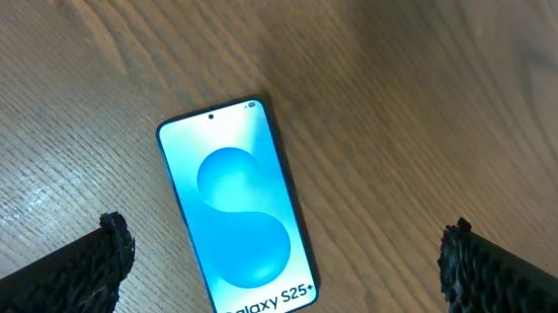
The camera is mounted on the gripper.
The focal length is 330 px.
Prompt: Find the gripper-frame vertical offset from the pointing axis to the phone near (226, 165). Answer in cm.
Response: 4.8 centimeters down.

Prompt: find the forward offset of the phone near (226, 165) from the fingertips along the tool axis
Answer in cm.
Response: 12.1 centimeters.

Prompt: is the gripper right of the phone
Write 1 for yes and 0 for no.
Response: 1

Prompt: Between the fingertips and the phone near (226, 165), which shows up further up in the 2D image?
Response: The phone near (226, 165).

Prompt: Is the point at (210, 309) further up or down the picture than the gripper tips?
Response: Down.

